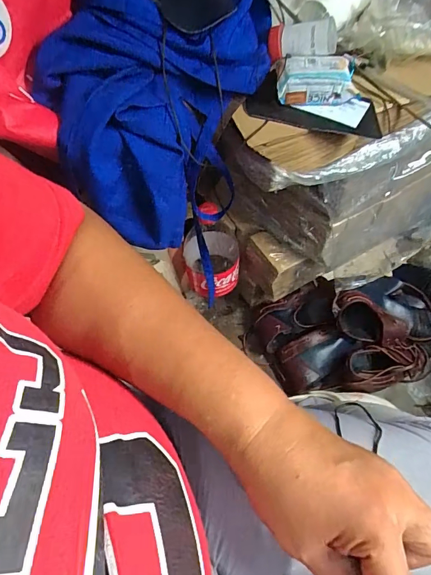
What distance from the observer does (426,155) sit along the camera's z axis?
20.12 inches

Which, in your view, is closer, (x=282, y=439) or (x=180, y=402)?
(x=282, y=439)

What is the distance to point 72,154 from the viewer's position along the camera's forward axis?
40.2cm

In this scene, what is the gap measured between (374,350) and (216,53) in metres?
0.546

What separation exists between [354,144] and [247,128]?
0.130m

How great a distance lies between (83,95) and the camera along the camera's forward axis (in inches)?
15.57

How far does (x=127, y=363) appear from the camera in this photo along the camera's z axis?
24.8cm

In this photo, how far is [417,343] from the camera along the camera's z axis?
731mm

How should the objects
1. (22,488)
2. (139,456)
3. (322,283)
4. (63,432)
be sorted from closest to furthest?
(22,488)
(63,432)
(139,456)
(322,283)

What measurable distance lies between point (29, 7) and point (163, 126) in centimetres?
15.3

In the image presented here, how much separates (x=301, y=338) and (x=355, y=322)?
0.328ft

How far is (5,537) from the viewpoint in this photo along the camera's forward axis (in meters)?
0.118

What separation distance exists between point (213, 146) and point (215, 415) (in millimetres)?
326

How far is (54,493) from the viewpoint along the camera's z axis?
134 mm

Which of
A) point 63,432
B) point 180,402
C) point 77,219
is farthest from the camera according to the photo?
point 77,219

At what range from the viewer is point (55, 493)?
134 mm

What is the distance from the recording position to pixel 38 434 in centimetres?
14.0

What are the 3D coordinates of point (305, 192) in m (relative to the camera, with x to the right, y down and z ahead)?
(0.127, -0.134, 0.569)

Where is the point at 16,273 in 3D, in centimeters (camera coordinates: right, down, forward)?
(-11.2, -0.8, 22.7)

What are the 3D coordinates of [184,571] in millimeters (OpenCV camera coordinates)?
(-14, 131, 187)

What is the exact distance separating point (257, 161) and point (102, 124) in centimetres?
16.9

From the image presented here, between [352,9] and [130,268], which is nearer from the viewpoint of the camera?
[130,268]

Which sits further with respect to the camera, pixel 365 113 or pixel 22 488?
pixel 365 113
